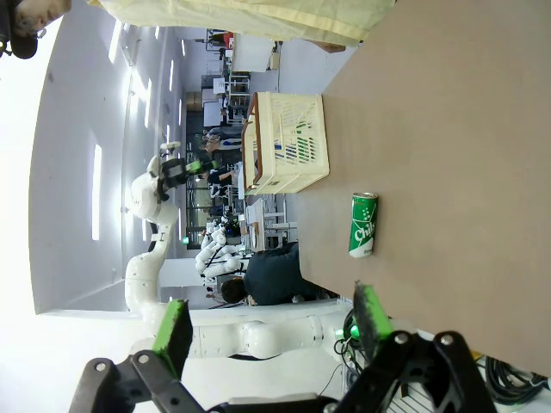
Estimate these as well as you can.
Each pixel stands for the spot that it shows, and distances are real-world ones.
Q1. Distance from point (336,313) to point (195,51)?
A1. ~5.65m

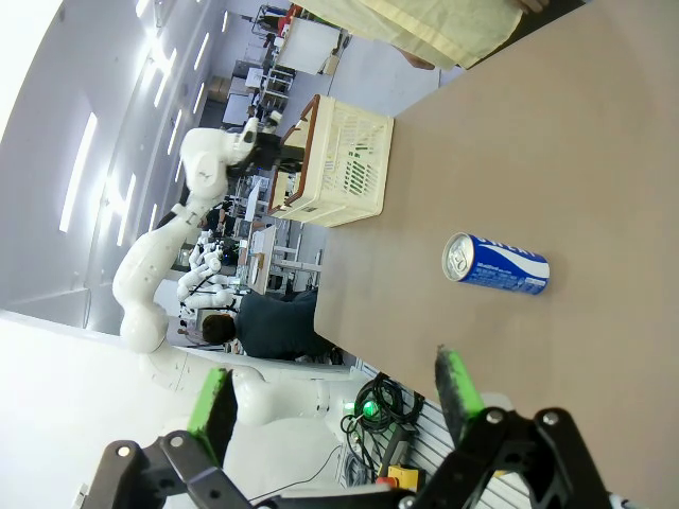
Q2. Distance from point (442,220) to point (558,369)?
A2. ~0.35m

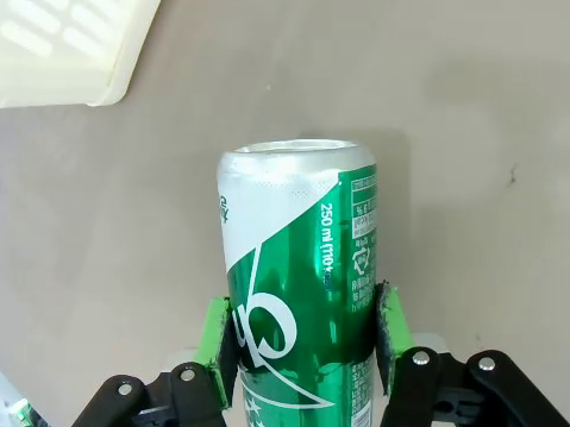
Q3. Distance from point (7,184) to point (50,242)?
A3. ~0.07m

